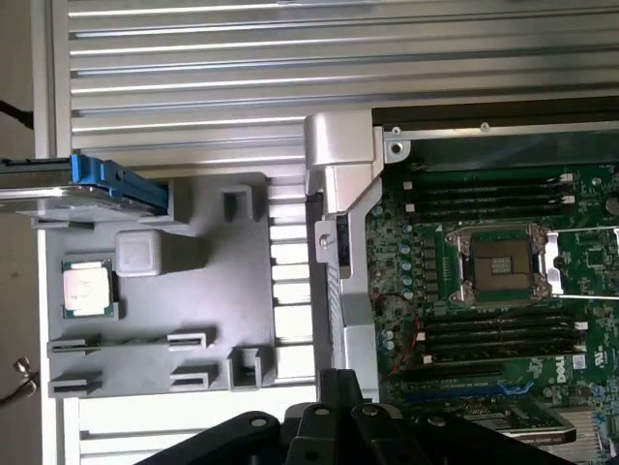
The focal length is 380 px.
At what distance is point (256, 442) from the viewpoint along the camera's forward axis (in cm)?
9.5

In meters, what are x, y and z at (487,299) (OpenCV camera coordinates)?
(0.169, 0.059, 0.357)

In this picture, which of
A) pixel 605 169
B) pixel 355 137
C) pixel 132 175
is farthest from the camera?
pixel 605 169

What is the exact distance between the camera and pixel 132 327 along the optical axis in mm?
365

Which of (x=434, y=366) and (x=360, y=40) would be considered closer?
(x=434, y=366)

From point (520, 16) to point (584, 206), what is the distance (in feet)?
0.67

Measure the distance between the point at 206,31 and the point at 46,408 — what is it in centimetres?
40.5

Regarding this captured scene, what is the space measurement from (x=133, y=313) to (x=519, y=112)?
35.6 centimetres

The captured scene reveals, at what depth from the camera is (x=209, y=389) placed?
0.36 m

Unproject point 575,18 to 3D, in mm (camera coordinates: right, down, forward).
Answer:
(274, -223, 386)

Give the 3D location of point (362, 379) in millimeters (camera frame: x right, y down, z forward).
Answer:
(28, 76, 202)

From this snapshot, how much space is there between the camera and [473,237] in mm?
359

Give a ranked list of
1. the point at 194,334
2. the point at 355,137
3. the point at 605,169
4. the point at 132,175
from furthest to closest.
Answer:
the point at 605,169 > the point at 194,334 > the point at 132,175 > the point at 355,137

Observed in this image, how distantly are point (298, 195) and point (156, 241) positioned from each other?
174 millimetres

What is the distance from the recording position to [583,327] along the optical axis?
34.1cm

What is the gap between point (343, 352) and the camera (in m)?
0.20

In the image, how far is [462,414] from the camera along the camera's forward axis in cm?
30.9

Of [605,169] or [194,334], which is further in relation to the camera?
[605,169]

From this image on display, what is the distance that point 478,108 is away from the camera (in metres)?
0.21

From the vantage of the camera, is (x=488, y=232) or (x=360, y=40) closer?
(x=488, y=232)

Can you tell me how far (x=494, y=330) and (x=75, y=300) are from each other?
391 mm

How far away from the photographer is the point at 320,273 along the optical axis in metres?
0.35

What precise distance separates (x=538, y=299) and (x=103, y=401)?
42.9cm
